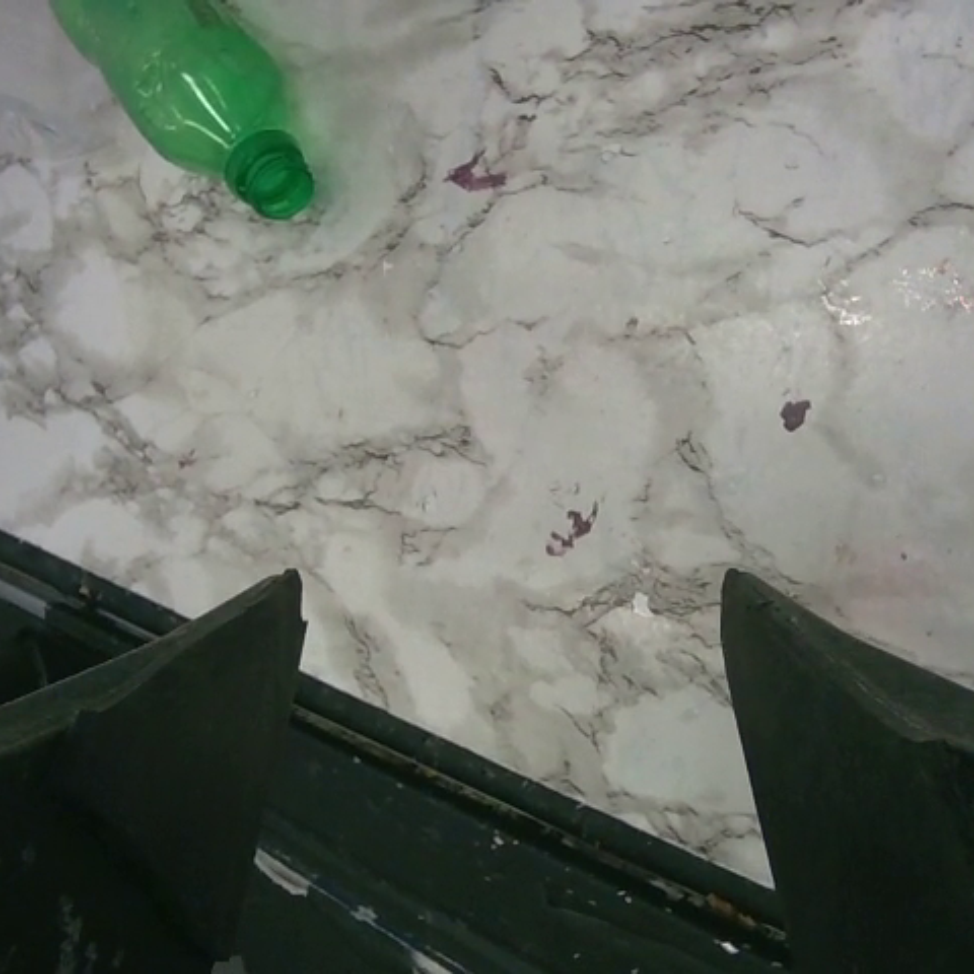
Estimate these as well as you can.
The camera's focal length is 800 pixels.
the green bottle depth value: 11.9 in.
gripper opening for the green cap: 1.1 in.
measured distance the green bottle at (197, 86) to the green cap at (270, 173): 1.7 in.
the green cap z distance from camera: 11.9 in.
